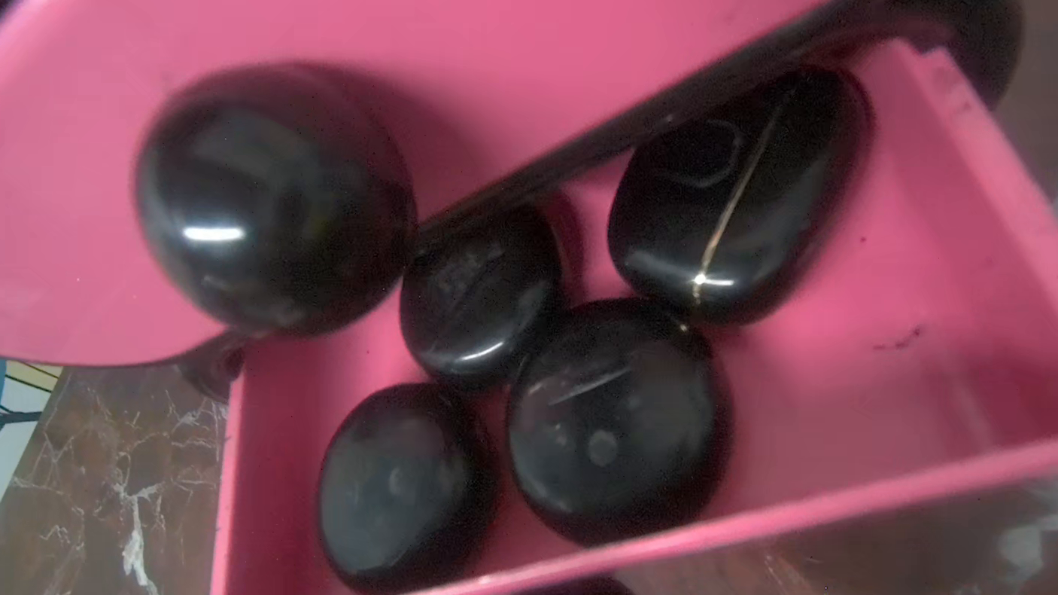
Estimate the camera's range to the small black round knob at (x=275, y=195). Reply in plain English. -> The camera is separated from the small black round knob at (x=275, y=195) by 5.3cm.
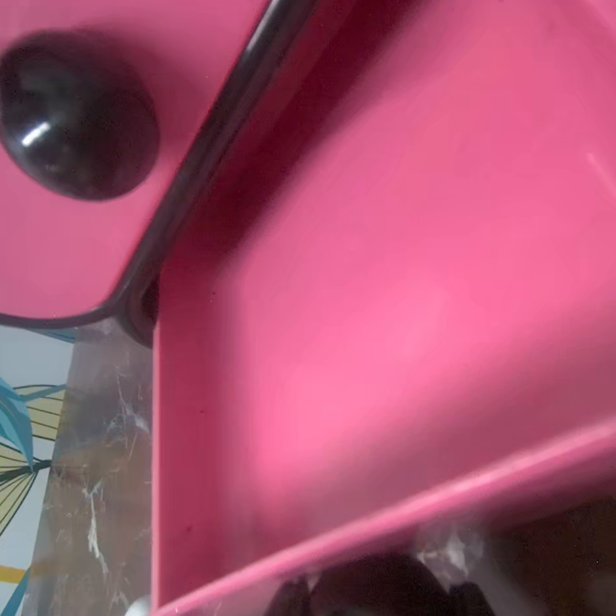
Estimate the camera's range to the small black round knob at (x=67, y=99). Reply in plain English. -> The camera is separated from the small black round knob at (x=67, y=99) by 8.7cm.
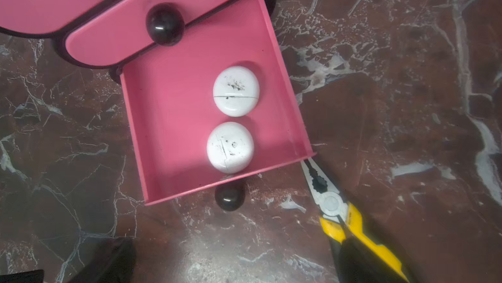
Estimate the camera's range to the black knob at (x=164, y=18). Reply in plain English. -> The camera is separated from the black knob at (x=164, y=18) by 17.0cm.
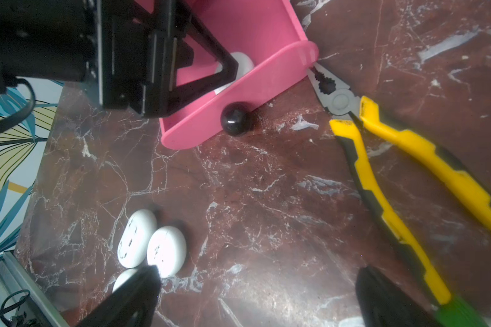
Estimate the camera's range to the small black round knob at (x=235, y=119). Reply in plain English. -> The camera is separated from the small black round knob at (x=235, y=119) by 19.2cm.
